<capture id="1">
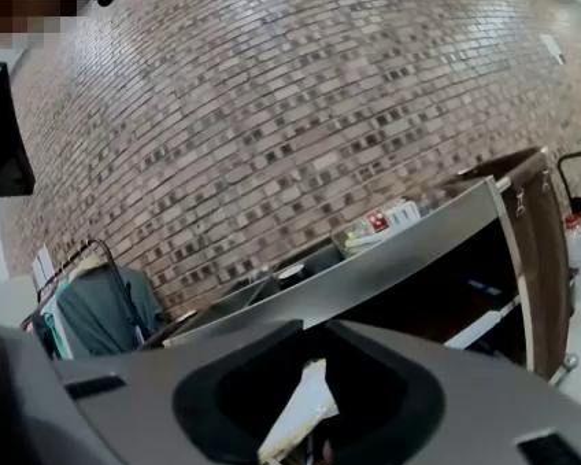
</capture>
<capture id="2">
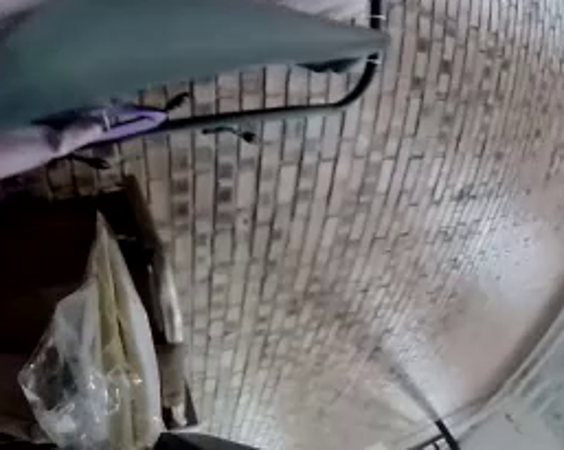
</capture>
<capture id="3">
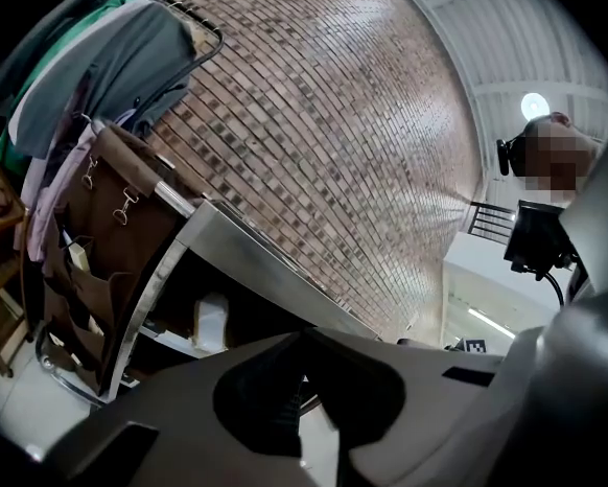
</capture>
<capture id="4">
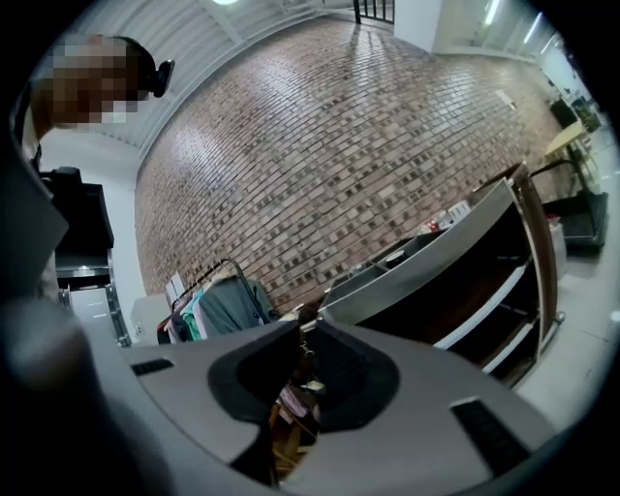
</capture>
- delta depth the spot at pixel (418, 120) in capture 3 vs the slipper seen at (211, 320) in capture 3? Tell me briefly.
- Around 0.628 m, I think.
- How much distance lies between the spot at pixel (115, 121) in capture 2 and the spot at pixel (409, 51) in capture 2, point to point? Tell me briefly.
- approx 0.865 m
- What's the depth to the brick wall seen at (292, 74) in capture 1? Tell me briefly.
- Estimated at 0.779 m.
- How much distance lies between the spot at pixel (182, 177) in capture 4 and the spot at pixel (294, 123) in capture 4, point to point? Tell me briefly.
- It comes to 1.460 m.
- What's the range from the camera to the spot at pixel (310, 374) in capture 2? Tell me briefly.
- I'd estimate 1.584 m.
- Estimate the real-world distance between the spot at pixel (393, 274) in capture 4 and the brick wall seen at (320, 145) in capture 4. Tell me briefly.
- Straight line: 0.962 m.
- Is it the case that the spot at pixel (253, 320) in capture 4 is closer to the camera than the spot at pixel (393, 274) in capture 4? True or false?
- False
